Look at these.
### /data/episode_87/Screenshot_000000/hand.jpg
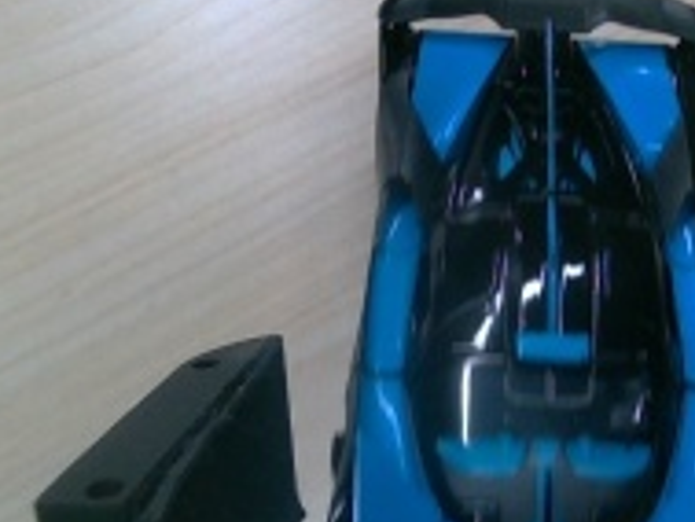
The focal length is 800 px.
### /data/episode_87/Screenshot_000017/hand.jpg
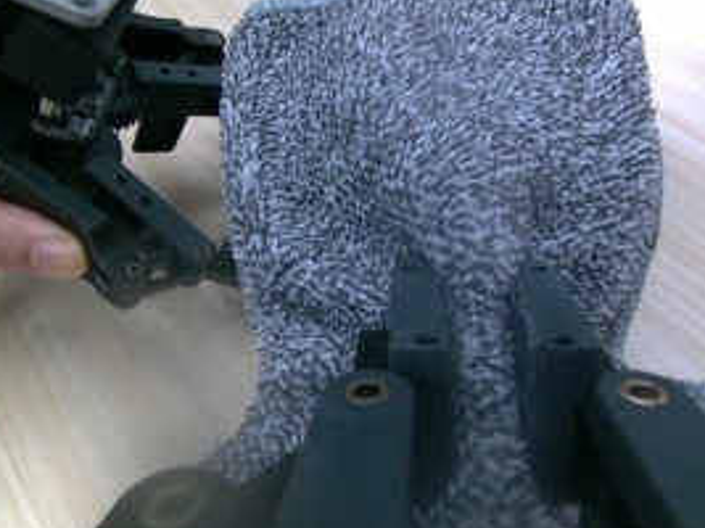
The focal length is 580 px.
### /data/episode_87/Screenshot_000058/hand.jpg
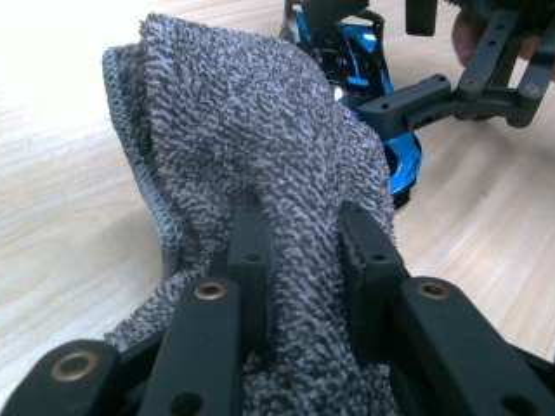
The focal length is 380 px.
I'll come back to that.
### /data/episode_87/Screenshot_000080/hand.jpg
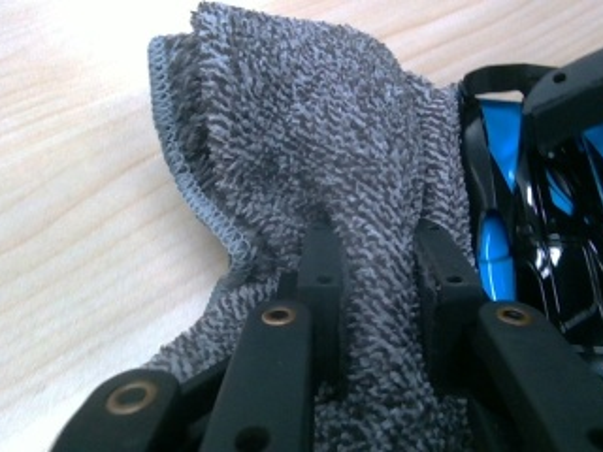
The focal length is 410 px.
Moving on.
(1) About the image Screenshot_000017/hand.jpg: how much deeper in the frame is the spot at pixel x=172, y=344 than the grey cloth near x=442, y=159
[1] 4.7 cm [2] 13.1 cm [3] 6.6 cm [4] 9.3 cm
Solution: 2
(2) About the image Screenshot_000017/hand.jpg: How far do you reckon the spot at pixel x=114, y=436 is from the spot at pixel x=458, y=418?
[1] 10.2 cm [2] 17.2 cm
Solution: 2
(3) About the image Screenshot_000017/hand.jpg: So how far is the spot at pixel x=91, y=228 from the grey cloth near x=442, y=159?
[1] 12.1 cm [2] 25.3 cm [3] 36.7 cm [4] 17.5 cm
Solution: 1
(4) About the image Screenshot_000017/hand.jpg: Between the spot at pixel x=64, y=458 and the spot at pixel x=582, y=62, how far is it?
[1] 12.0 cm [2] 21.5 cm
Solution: 2
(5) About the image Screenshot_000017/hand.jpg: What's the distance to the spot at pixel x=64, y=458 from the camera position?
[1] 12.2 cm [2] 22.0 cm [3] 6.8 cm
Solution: 2
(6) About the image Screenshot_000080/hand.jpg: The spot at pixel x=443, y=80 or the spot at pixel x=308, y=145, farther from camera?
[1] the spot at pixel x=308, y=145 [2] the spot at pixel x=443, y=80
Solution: 2
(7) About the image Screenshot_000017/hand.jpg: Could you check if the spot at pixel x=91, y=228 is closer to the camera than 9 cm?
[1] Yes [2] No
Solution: 2
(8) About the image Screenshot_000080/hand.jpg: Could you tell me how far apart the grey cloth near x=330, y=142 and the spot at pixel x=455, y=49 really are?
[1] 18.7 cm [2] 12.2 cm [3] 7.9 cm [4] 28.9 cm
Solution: 2
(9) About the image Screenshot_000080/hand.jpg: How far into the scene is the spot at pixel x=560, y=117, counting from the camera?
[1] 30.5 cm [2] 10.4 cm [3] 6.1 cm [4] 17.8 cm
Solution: 2
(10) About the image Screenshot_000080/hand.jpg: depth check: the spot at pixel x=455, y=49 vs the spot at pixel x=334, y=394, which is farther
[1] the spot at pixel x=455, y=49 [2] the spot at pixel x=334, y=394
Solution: 1
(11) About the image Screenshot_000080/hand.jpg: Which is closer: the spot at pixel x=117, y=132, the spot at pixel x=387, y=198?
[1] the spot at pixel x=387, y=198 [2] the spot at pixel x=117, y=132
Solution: 1
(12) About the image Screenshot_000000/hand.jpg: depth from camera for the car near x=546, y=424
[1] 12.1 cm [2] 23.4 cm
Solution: 1
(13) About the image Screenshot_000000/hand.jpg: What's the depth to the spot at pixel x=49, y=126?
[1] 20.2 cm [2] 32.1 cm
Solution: 1
